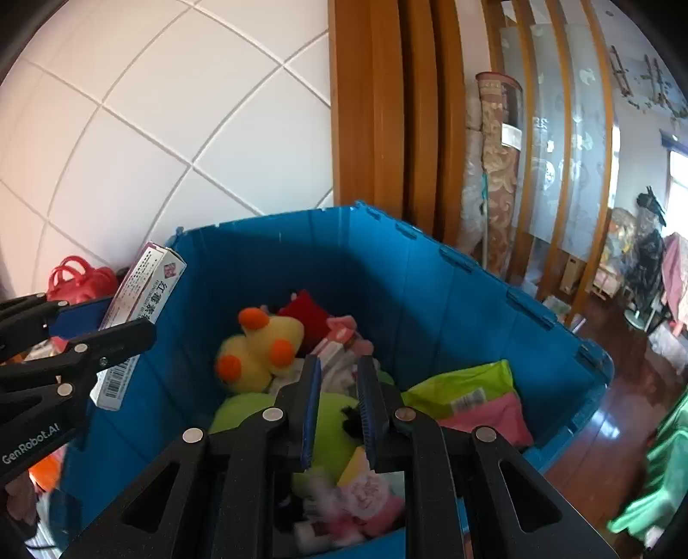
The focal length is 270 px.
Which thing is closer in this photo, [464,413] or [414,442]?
[414,442]

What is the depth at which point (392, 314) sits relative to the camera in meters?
0.448

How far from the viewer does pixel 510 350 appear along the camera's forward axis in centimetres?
22.1

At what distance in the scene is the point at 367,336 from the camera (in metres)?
0.558

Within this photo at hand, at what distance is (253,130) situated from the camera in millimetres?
644

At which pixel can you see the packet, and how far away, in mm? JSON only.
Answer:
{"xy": [465, 387], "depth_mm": 235}

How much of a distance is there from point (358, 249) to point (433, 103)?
1.910 feet

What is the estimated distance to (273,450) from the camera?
2.60 inches

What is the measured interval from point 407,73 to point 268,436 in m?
0.930

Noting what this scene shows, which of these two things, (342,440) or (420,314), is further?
(420,314)

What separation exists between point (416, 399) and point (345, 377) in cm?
17.4

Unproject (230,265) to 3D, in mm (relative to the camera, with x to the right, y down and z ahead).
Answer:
(-228, -59, 523)

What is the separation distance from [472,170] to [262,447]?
1067 mm

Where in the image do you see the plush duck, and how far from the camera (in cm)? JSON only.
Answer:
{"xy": [258, 348], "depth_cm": 38.9}

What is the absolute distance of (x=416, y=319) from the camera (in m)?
0.378

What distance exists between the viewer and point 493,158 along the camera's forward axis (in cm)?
81.4

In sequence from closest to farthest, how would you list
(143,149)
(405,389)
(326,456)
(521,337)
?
(521,337)
(326,456)
(405,389)
(143,149)

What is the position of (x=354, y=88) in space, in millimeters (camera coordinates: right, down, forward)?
(42, -582, 590)

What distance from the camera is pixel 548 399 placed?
17.0 centimetres
